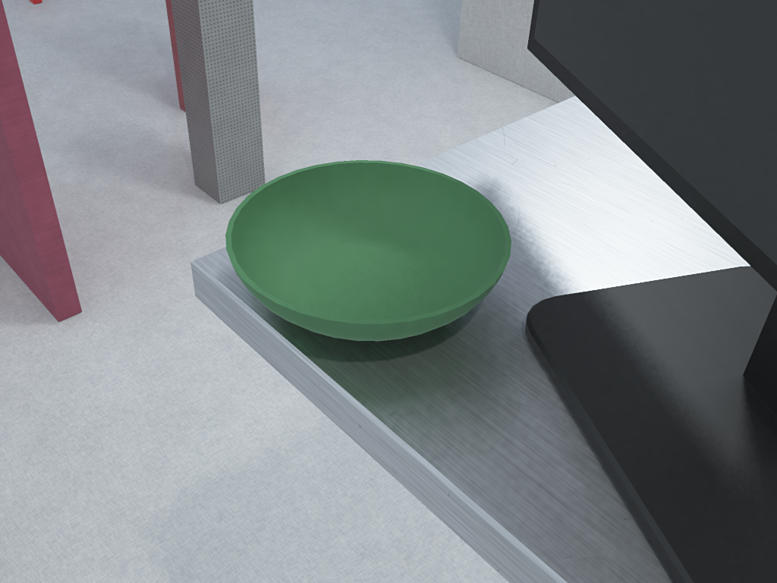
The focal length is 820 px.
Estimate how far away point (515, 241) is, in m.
0.516
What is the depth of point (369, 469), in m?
1.328
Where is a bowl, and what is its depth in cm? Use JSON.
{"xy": [368, 248], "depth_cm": 49.7}
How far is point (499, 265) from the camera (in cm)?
43.5
